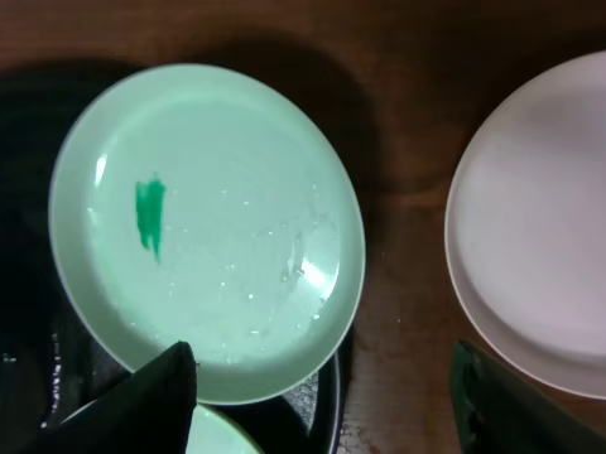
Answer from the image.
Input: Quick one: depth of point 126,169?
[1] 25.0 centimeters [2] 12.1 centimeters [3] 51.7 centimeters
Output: [1]
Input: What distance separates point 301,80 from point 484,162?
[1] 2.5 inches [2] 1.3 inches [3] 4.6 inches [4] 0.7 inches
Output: [3]
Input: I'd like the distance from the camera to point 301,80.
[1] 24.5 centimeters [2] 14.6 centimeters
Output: [1]
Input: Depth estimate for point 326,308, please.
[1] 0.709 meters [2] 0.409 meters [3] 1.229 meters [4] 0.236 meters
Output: [4]
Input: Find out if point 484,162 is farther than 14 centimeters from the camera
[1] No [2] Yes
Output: [2]
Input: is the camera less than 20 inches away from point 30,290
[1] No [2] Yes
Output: [2]
